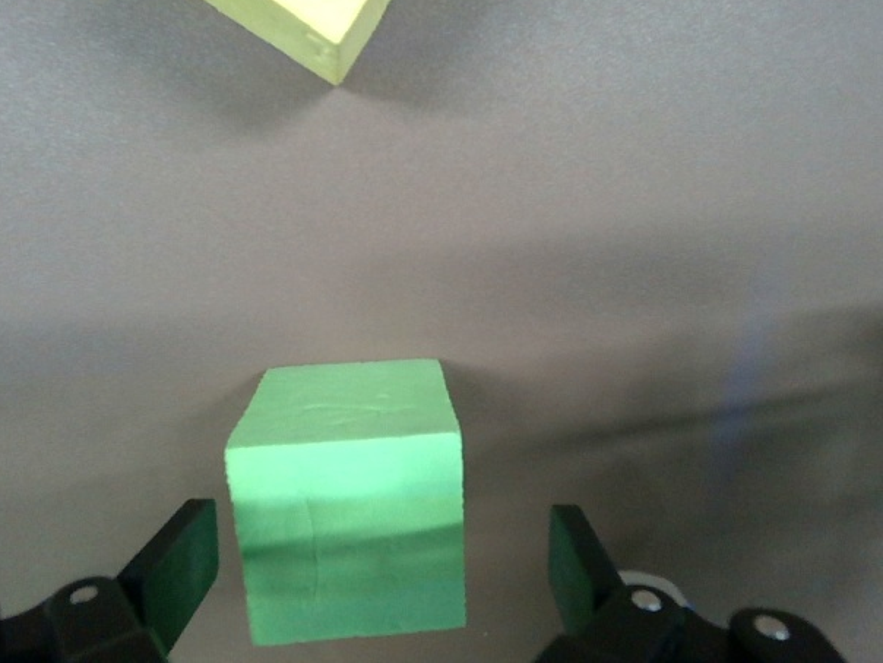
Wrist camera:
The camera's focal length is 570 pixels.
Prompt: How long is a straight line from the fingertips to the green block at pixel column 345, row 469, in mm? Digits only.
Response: 32

